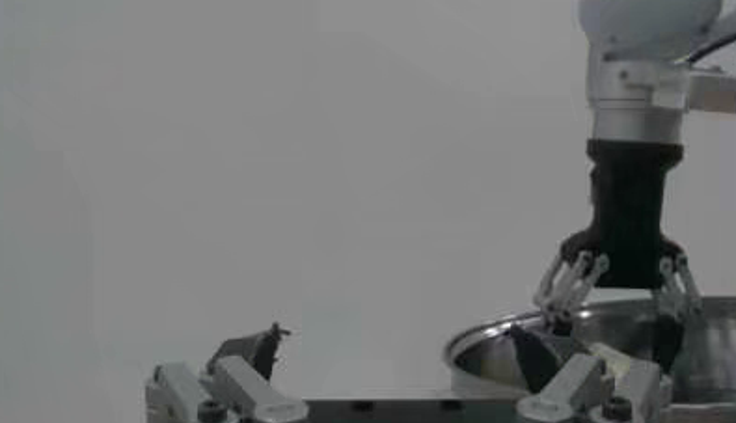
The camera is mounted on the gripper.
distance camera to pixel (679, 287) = 0.439 metres
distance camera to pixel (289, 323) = 0.722 metres
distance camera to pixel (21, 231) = 0.678 metres
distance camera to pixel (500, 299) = 0.751 metres
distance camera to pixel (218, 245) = 0.708 metres
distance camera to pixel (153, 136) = 0.692 metres
